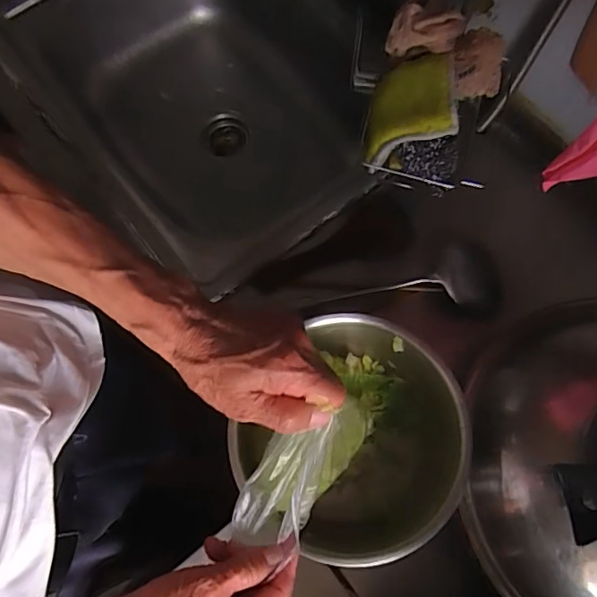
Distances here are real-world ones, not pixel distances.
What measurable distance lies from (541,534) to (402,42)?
18.62 inches

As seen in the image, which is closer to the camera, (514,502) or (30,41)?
(514,502)

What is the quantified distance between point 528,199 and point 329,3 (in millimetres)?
414

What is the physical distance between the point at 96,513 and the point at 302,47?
73.6 cm

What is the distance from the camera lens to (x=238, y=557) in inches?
14.63

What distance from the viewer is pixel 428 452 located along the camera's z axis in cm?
54.5

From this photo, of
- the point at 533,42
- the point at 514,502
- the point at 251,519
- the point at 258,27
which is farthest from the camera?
the point at 258,27

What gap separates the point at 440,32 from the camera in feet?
1.49

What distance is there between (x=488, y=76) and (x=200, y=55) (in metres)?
0.62

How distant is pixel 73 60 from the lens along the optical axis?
783 mm

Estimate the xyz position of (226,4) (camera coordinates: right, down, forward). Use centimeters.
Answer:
(-12.6, -52.1, 87.8)

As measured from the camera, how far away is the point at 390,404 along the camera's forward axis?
1.839 ft

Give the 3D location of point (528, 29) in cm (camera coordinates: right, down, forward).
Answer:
(26.8, -31.3, 57.2)

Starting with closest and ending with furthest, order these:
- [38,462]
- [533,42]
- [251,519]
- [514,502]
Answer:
[38,462] → [251,519] → [514,502] → [533,42]

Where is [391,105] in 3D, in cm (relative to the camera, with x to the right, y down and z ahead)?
(9.3, -19.3, 49.1)

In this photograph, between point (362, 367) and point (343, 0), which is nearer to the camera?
point (362, 367)

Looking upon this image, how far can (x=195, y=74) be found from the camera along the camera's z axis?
92.5 centimetres

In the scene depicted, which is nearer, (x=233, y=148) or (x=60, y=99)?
(x=60, y=99)

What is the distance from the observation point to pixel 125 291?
35.2 centimetres

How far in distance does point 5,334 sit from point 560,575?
48.5cm

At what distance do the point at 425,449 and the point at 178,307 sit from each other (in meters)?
0.33

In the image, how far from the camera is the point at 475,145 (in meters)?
0.71

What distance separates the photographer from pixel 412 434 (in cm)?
55.2
